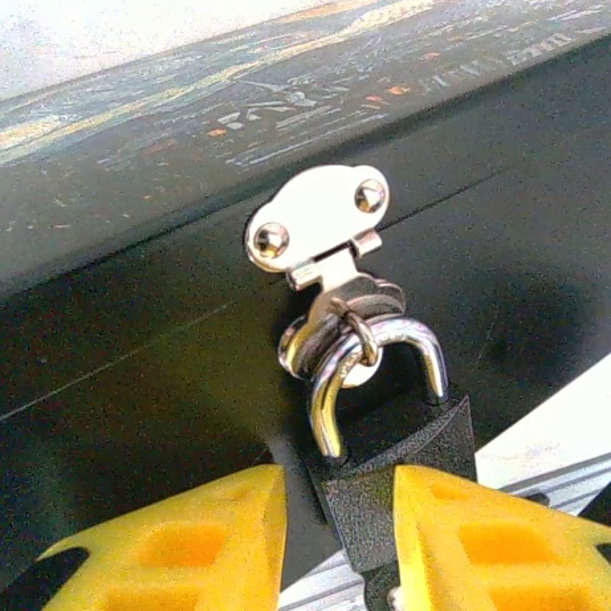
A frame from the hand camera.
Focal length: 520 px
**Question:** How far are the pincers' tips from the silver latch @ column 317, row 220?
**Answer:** About 50 millimetres straight-line.

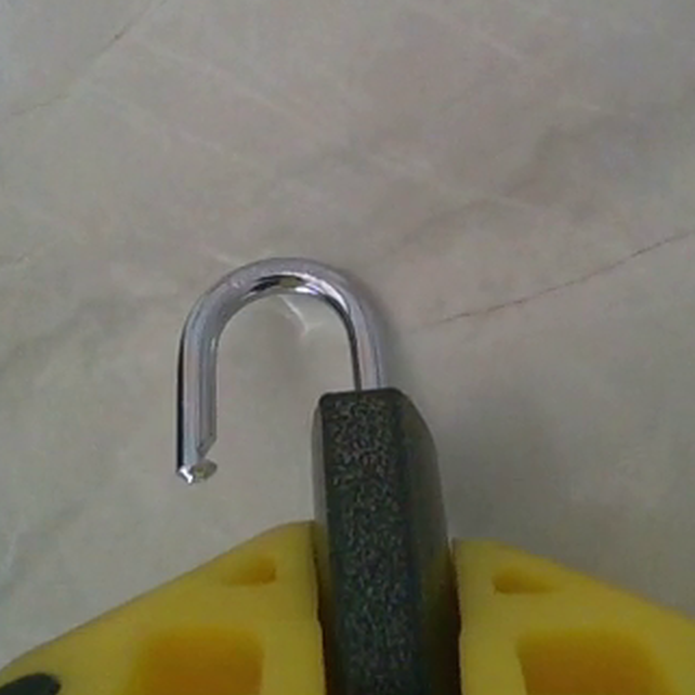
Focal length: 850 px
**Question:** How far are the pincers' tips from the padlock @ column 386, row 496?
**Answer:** About 21 millimetres straight-line.

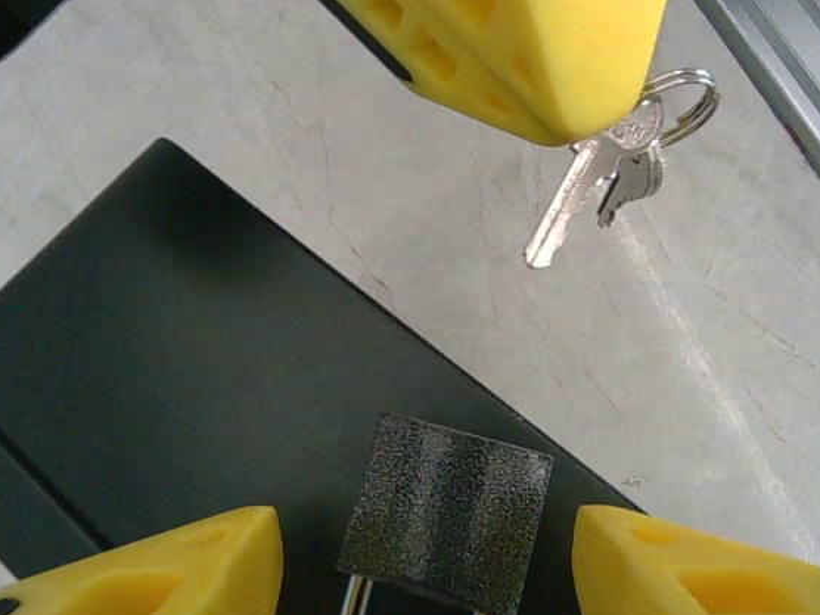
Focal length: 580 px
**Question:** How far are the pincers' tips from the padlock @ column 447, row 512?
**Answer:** About 5 millimetres straight-line.

